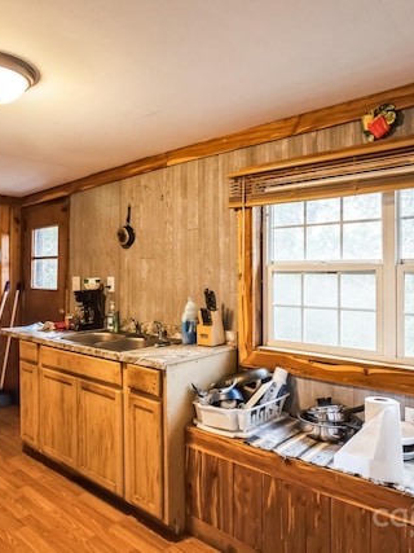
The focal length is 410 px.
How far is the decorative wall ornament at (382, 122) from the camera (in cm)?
199.2
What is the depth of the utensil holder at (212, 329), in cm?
260.5
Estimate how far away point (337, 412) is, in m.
2.023
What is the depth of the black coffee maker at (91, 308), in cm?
352.7
